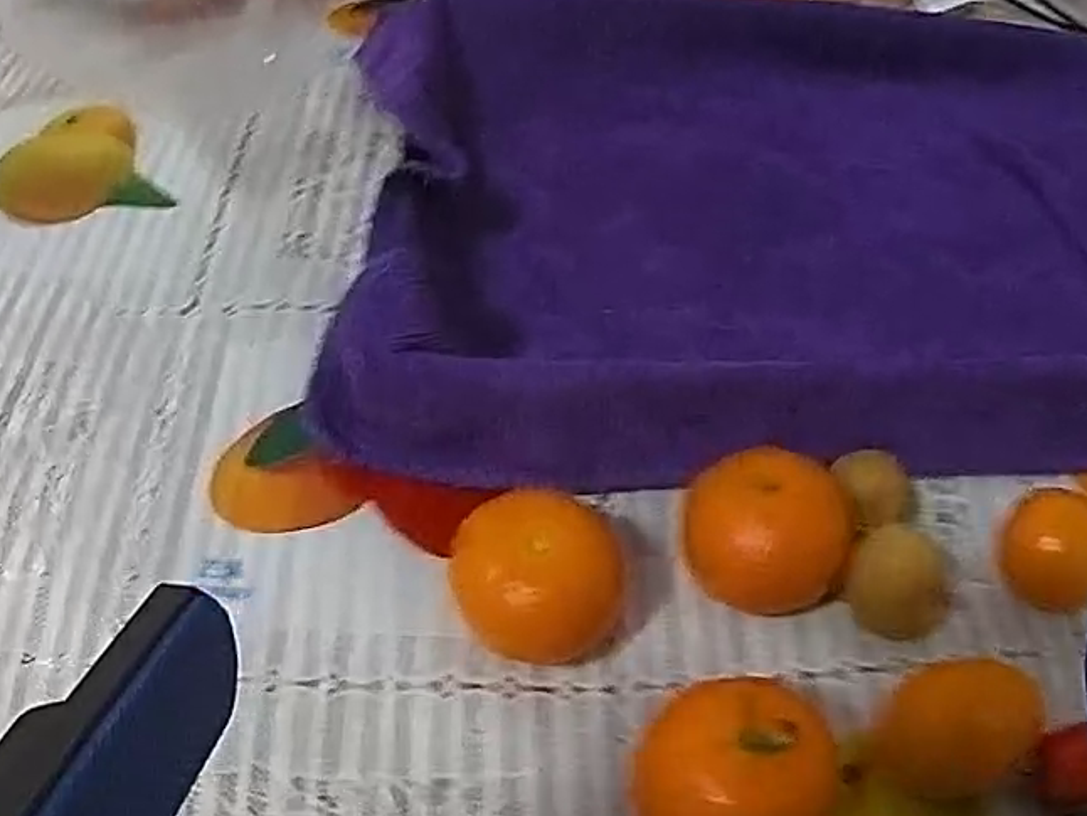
Prompt: Sweeping the gripper from the image's right edge toward its left edge, which object does it meet first, the oval orange fruit at [535, 564] or the small red fruit at [1069, 778]?
Response: the small red fruit

Prompt: Suppose someone mistakenly exchanged the positions of the oval orange fruit at [535, 564] and the small red fruit at [1069, 778]. Would the oval orange fruit at [535, 564] end up on the left or right of the small red fruit at [1069, 778] from this camera's view?
Response: right

Prompt: Scanning this photo from top to bottom, which of the small red fruit at [1069, 778] or the oval orange fruit at [535, 564] do you reach last?
Response: the small red fruit

